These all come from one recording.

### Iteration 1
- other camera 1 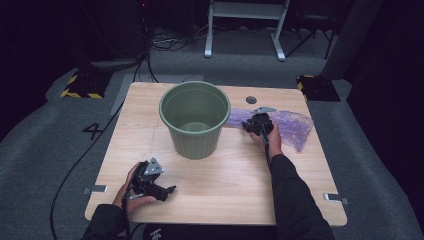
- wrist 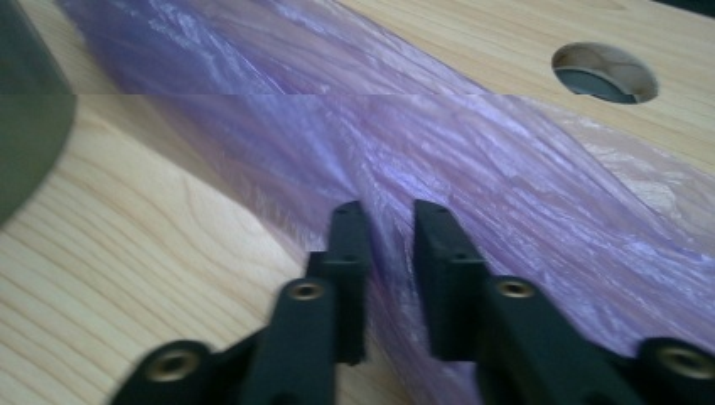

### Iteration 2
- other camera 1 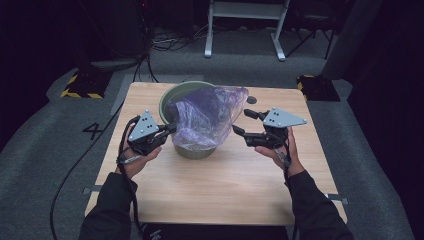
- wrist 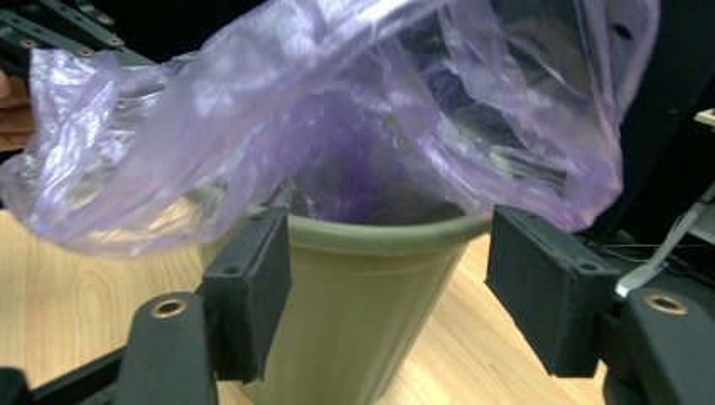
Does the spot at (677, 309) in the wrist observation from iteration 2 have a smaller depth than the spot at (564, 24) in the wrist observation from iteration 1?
Yes.

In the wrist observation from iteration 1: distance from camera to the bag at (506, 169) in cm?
14.8

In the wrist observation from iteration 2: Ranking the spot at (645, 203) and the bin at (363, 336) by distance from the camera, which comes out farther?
spot at (645, 203)

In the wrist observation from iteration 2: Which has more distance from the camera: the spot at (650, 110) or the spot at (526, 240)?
spot at (650, 110)

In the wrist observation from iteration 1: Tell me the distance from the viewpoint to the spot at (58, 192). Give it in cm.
13.5

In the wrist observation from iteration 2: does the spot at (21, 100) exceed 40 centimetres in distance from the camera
No.

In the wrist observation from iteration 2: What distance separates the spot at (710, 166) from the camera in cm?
139.6

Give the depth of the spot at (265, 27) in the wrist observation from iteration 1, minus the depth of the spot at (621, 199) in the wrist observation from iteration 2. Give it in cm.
-127.6

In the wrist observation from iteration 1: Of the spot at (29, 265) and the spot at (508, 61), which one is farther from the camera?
spot at (508, 61)

